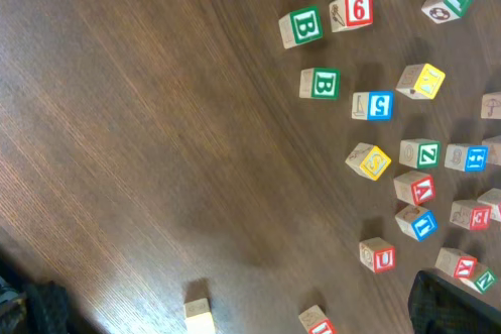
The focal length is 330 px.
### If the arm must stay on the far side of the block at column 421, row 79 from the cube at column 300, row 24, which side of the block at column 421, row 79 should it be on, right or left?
right

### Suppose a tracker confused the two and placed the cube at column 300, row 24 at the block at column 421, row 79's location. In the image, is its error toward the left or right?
right

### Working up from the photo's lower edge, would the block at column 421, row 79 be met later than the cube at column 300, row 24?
no

